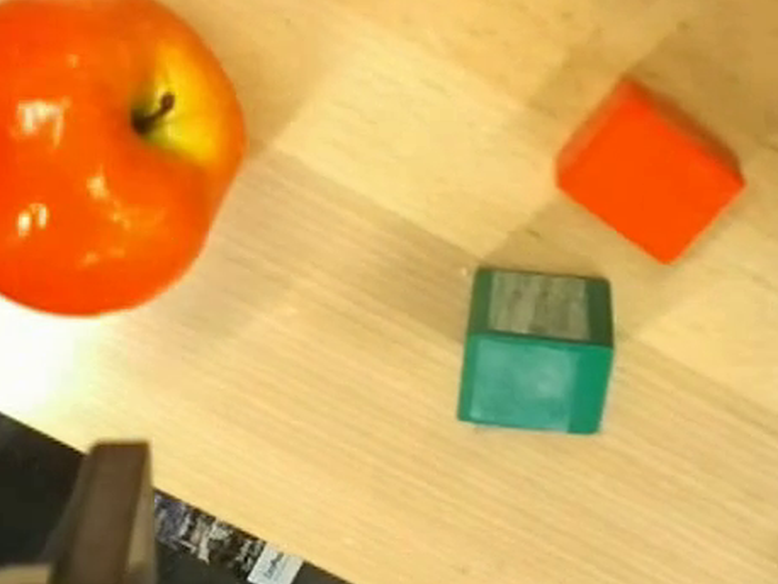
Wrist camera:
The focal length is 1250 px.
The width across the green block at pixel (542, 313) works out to 3.6 cm.
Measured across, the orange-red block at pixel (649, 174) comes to 4.0 cm.
